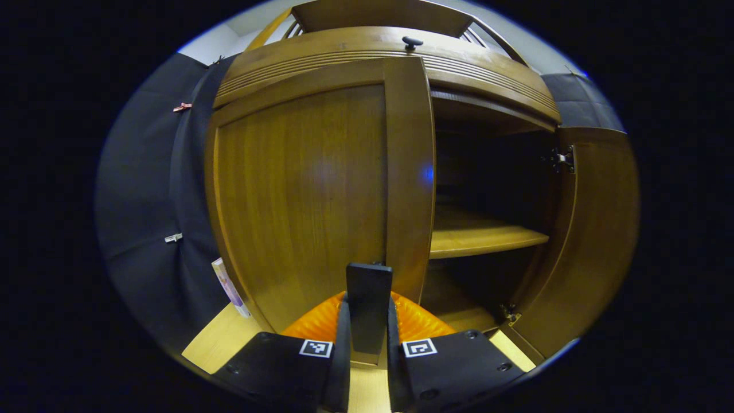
Ranking point [481, 246] and point [304, 242] by depth, the farther comes out as point [481, 246].
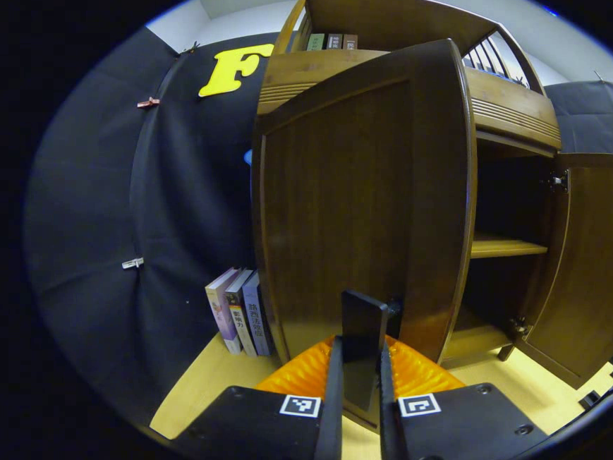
Ranking point [508, 295] and point [472, 77] by depth, the farther comes out as point [508, 295].
